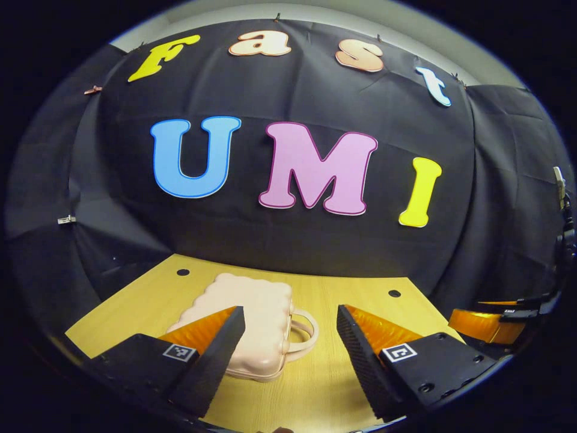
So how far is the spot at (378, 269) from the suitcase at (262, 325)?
22.4 in.
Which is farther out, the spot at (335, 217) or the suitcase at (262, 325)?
The spot at (335, 217).
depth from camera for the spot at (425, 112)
19.5 in.
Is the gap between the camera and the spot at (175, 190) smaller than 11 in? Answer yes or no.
No.
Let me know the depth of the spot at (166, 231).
25.7 in.
